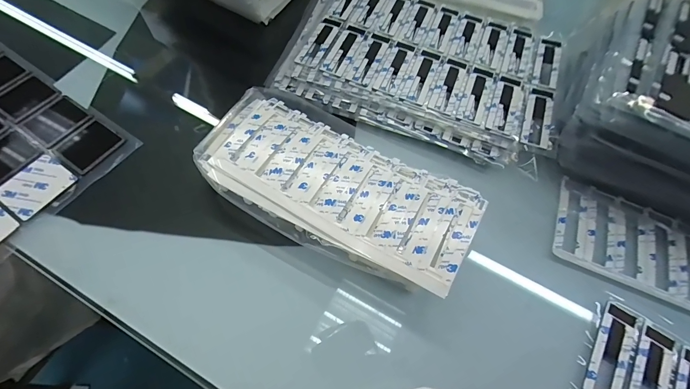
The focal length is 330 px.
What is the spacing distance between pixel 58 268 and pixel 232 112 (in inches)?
8.17

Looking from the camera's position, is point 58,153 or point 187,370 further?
point 58,153

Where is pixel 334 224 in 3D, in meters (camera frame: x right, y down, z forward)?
(-0.009, 0.026, 0.286)

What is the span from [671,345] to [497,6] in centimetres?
43.4

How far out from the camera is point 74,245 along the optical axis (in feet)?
0.98

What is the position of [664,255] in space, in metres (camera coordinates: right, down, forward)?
(0.310, 0.059, 0.316)

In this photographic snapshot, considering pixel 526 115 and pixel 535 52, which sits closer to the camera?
pixel 526 115

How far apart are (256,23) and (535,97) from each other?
36.1cm

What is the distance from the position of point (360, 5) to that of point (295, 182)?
0.930ft

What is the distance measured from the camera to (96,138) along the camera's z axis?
341 mm

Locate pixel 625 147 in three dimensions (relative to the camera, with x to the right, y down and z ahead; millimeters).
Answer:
(258, -43, 299)

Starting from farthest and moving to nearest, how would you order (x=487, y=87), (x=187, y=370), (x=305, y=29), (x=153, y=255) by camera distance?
(x=305, y=29)
(x=487, y=87)
(x=153, y=255)
(x=187, y=370)

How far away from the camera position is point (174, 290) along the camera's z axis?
0.29 meters

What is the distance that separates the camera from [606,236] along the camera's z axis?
1.064 ft

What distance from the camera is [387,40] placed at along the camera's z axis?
0.41 meters

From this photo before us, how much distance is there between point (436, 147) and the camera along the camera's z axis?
1.203ft

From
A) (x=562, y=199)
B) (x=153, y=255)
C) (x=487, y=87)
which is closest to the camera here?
(x=153, y=255)

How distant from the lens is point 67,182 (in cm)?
31.6

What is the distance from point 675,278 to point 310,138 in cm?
37.2

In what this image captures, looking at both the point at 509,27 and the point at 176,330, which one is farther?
the point at 509,27

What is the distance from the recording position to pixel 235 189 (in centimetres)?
29.7

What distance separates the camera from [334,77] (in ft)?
1.23

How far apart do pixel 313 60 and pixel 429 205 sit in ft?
0.73
